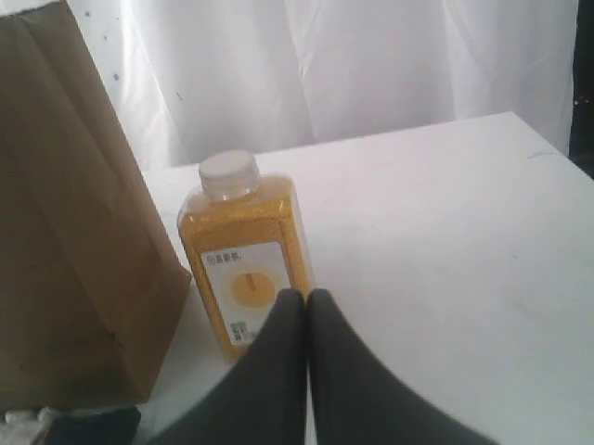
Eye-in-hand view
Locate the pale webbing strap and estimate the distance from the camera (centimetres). no pale webbing strap in this image
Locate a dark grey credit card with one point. no dark grey credit card in view
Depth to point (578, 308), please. 35.6 centimeters
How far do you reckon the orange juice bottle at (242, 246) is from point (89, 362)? 15.2 centimeters
